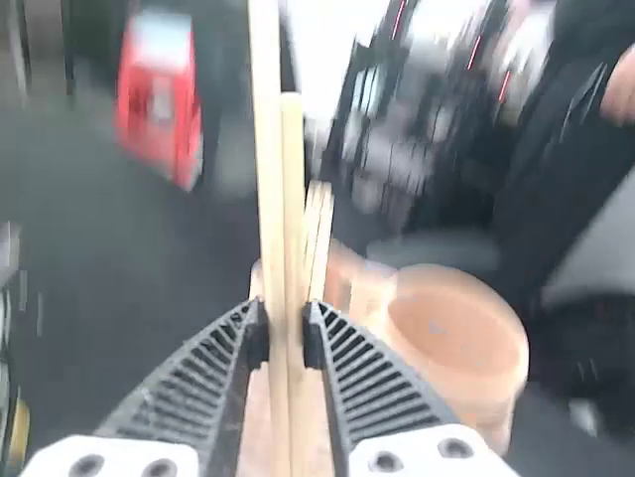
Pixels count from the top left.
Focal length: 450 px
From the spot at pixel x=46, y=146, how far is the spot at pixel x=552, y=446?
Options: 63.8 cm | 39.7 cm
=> 63.8 cm
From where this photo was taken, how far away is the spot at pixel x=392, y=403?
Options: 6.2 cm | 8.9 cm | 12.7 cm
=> 8.9 cm
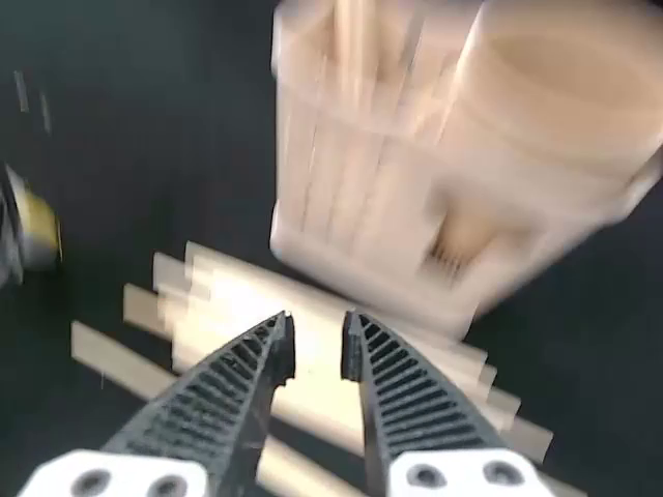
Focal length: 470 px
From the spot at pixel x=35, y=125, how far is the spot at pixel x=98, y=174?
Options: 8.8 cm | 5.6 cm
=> 5.6 cm
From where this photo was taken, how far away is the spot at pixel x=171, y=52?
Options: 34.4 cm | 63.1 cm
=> 34.4 cm
